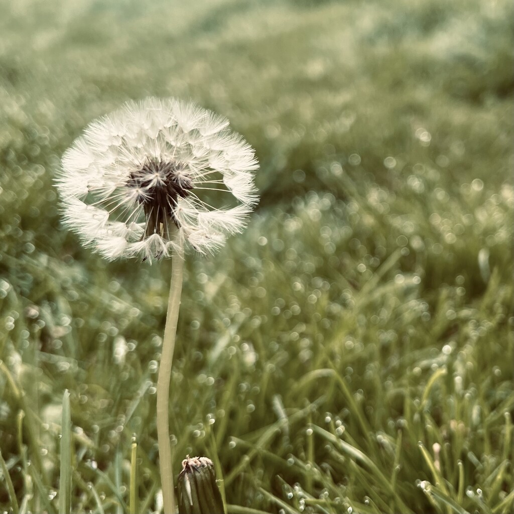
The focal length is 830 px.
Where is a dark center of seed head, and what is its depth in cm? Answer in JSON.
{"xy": [159, 192], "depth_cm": 17.4}
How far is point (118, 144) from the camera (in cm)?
18.8
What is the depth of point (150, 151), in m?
0.181
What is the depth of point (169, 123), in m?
0.194
